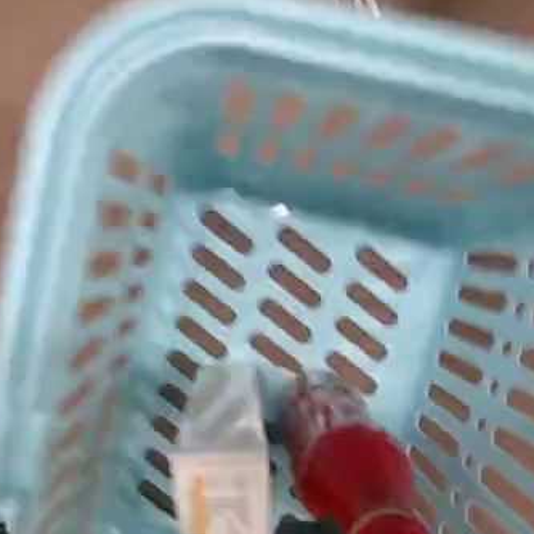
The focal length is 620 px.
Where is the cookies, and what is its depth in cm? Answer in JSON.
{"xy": [223, 521], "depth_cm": 23.1}
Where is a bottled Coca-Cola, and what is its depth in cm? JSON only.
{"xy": [355, 481], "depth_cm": 24.6}
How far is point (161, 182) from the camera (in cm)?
31.9
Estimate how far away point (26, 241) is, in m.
0.197
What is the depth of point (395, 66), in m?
0.181
